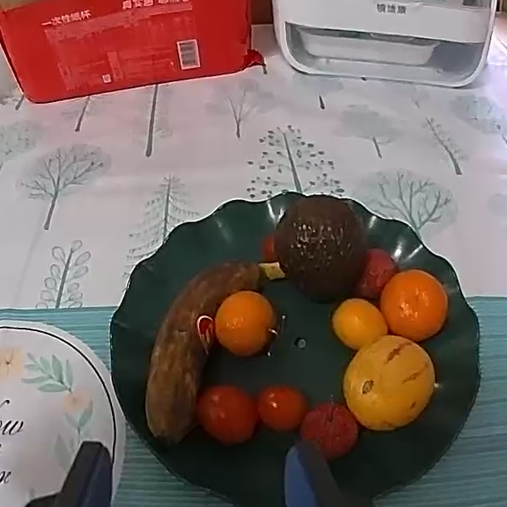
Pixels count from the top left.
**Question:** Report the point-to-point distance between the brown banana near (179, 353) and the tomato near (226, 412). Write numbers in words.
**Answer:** two inches

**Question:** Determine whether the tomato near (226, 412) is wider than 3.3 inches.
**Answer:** nope

